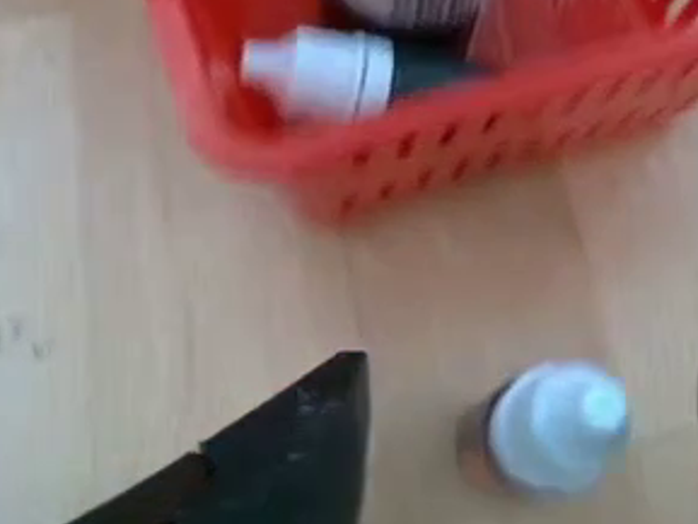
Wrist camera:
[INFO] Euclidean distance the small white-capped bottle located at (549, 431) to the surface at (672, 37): 2.2 inches.
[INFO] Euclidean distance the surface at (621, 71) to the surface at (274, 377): 3.1 inches.
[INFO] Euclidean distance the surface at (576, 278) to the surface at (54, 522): 3.9 inches.
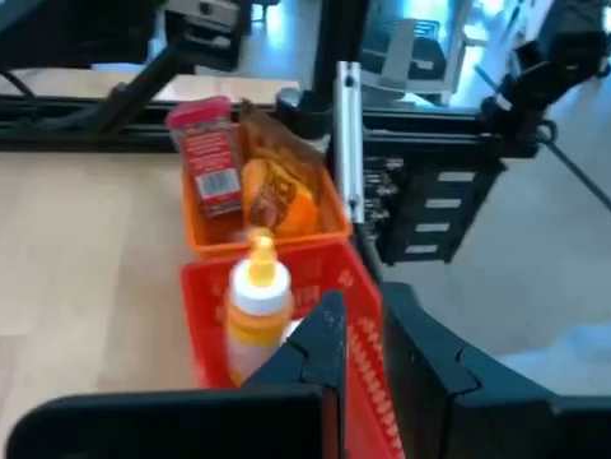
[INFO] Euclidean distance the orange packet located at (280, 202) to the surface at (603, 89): 147.5 inches.
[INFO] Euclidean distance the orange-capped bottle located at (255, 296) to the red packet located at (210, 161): 6.0 inches.
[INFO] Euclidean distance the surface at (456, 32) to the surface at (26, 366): 71.2 inches.
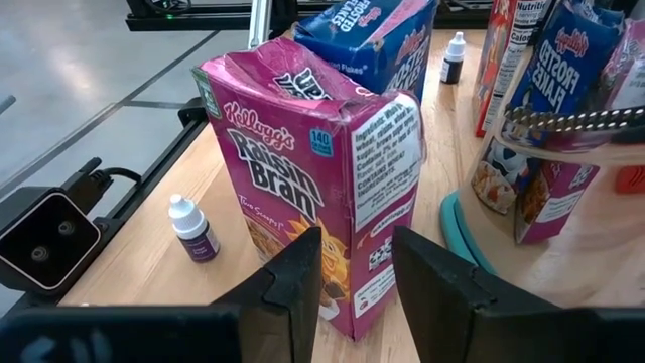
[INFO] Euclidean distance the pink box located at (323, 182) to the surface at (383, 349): 4.1 inches.
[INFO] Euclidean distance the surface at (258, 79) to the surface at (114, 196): 8.2 inches.
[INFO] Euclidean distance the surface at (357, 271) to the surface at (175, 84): 100.3 inches.
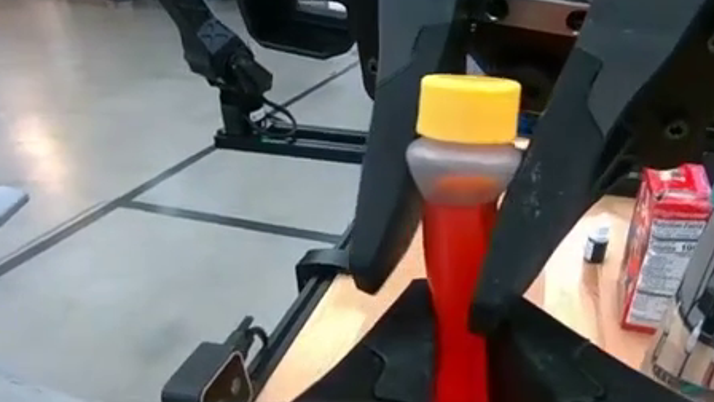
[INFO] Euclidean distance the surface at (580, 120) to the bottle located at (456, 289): 1.5 inches.
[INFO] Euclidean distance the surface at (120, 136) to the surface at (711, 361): 135.3 inches.
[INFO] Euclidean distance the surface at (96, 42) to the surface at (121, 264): 168.5 inches.
